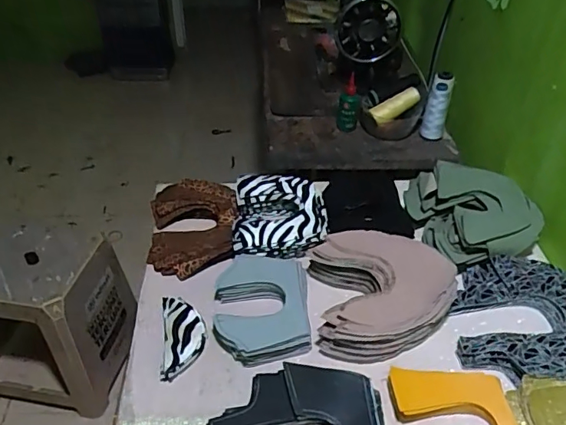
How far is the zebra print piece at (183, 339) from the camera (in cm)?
64.0
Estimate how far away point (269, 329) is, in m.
0.651
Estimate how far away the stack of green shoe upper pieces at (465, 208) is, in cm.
77.6
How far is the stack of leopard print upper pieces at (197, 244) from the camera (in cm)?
79.1
